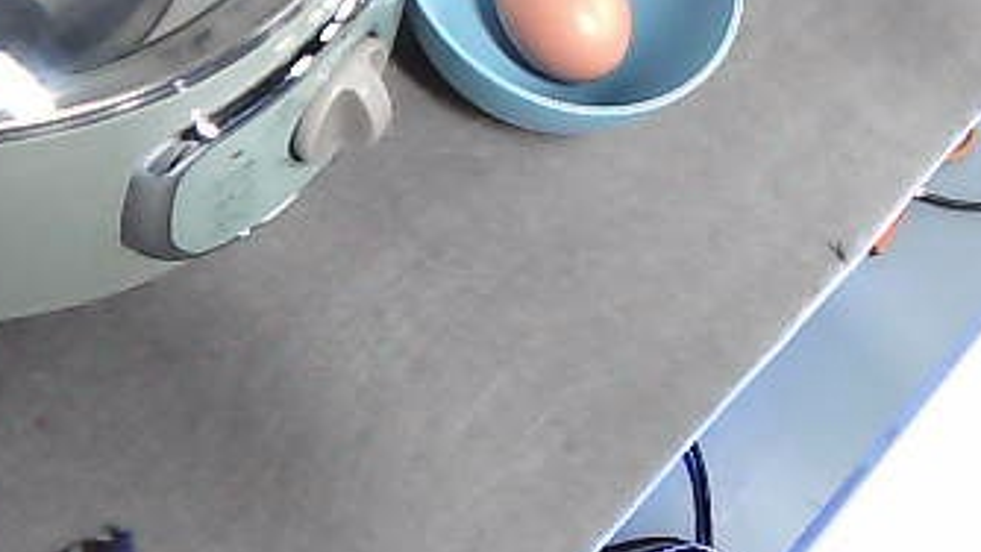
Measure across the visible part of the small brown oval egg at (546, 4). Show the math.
Actual size: about 4.7 cm
Endpoints: (497, 4), (630, 4)
Apparent size = 630 - 497 = 133 px
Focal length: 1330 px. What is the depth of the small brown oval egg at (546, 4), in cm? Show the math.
Distance = focal length * actual size / apparent size = 1330 * 4.7 / 133 = 47.0 cm
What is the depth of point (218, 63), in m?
0.313
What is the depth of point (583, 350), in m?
0.453
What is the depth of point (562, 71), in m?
0.471
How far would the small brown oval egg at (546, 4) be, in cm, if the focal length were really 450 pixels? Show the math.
Distance = focal length * actual size / apparent size = 450 * 4.7 / 133 = 15.9 cm
